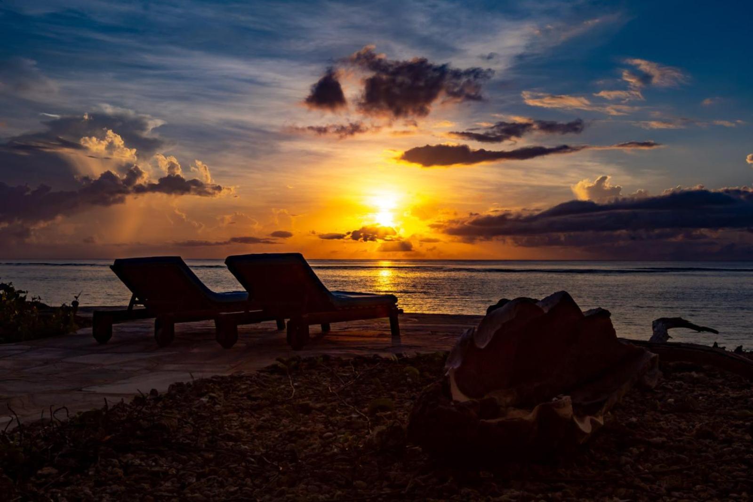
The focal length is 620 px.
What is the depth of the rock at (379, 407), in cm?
416.4
